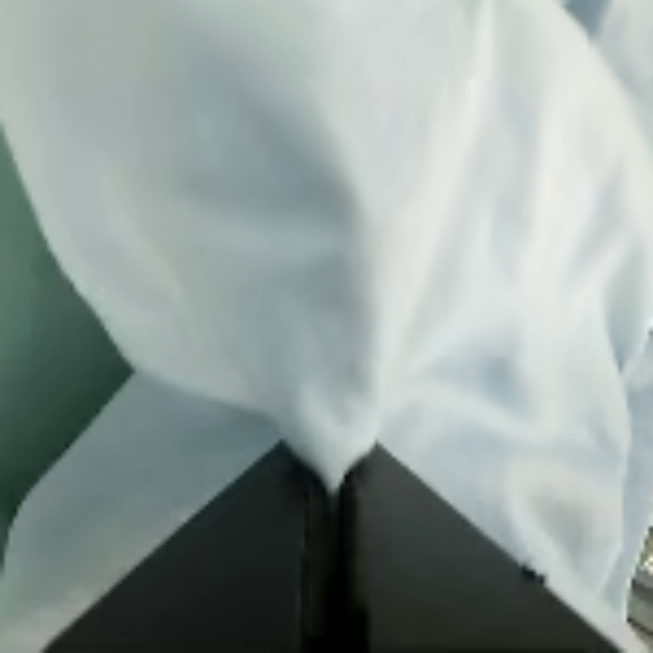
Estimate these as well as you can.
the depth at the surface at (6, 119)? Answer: about 19.4 cm
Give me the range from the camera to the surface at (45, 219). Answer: about 20.7 cm
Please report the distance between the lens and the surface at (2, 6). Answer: about 18.5 cm
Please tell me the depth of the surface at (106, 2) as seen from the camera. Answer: about 19.4 cm
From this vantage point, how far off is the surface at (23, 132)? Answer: about 19.8 cm
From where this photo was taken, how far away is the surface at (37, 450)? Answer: about 23.4 cm
